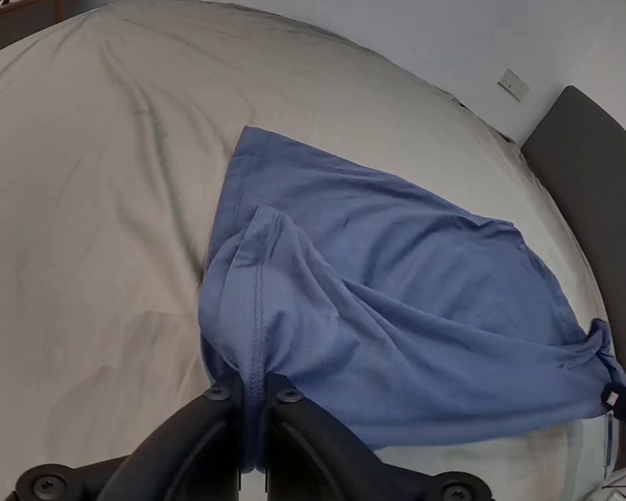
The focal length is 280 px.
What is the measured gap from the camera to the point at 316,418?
7.5 centimetres

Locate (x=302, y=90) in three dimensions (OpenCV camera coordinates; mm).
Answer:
(-8, -296, 471)

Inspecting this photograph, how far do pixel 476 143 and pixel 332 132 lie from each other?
640 millimetres

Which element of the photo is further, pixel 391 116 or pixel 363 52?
pixel 363 52

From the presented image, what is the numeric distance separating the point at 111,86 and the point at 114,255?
307 mm

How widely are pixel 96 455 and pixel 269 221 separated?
208 millimetres

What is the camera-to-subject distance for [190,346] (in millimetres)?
170

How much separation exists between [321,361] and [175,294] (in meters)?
0.11

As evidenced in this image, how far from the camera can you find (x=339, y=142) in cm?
39.8

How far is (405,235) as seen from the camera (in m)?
0.28

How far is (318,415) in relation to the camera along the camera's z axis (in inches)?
3.00

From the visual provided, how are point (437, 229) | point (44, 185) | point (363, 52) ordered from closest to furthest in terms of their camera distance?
point (44, 185)
point (437, 229)
point (363, 52)

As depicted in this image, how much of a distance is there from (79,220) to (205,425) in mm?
215

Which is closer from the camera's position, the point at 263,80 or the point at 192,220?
the point at 192,220

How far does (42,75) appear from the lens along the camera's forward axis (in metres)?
0.26

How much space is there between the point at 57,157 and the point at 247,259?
0.24m

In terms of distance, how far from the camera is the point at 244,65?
0.46m

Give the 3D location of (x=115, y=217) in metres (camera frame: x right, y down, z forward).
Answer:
(-0.165, -0.029, 0.196)

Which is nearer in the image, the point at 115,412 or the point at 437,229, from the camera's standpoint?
the point at 115,412

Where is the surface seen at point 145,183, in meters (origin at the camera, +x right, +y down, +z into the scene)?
(-0.155, -0.064, 0.226)

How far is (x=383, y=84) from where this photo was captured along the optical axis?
71.9 cm

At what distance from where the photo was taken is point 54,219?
169 mm

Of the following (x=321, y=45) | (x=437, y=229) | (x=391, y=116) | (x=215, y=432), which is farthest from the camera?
(x=321, y=45)
